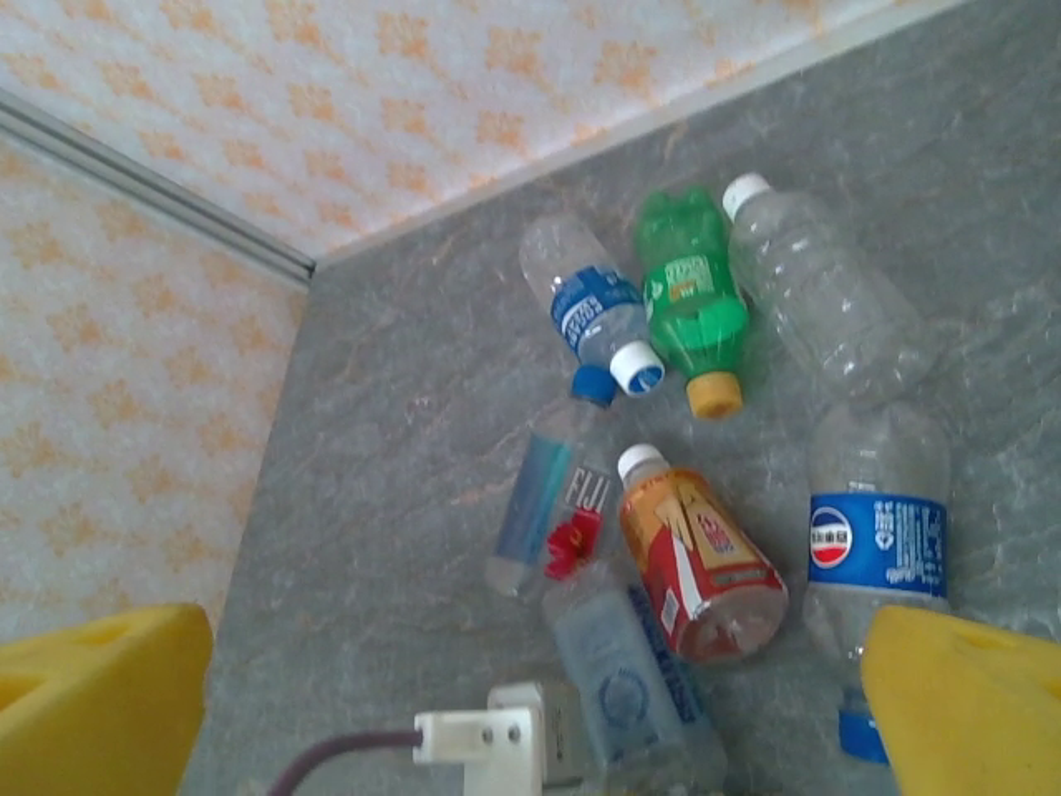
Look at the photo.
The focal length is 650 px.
Prompt: To reach the white cap @ <746, 186>, which vertical direction in the picture must the blue-labelled bottle @ <566, 476> travel?
Response: up

Prompt: To get to the white cap @ <746, 186> in this view, which way must the blue-labelled bottle @ <566, 476> slide, left or right?
Response: right

Prompt: Looking through the camera, how would the blue-labelled bottle @ <566, 476> have to move, left/right, up/down and forward/back, to end up at the green bottle @ <693, 305>? (Unit: millimeters) Positive means right and up and forward.
Response: [+74, +109, -51]

